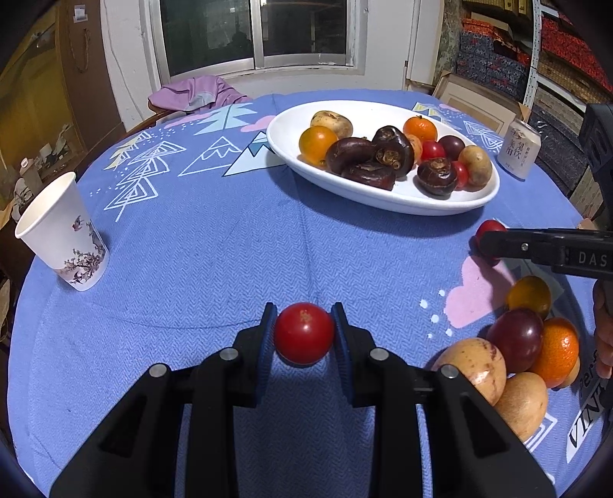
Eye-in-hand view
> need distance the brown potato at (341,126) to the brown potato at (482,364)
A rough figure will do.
about 0.23 m
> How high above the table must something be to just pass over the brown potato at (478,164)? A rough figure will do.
about 0.05 m
